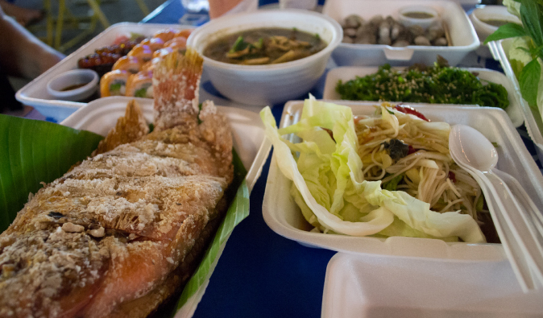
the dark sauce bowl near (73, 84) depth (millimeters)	382
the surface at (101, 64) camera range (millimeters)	398
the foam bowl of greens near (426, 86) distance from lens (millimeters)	309
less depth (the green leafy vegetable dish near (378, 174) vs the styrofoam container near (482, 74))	green leafy vegetable dish
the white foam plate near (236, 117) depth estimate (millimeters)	280
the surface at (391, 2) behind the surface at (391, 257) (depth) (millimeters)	305
